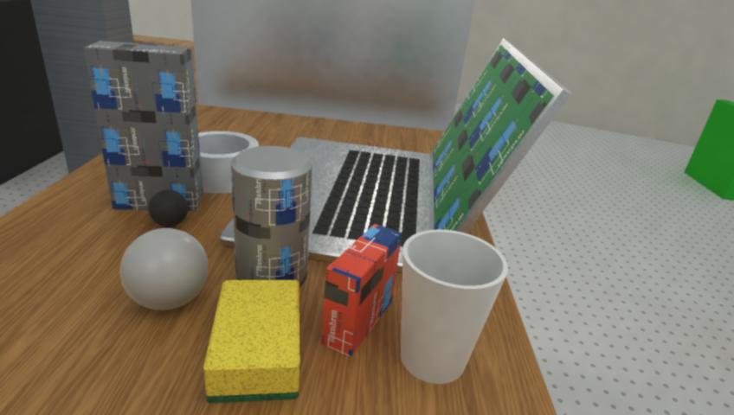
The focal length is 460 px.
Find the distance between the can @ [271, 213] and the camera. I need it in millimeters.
about 368 mm
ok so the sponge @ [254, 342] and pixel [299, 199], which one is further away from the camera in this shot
pixel [299, 199]
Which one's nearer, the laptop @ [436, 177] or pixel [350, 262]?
pixel [350, 262]
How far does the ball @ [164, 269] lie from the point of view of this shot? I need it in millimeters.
about 349 mm
